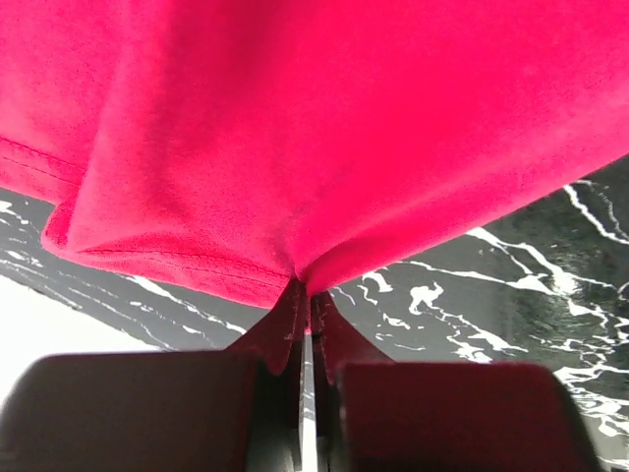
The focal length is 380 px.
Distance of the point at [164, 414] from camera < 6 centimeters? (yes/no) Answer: yes
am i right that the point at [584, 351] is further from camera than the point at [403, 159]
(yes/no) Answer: yes
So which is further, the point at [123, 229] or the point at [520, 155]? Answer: the point at [123, 229]
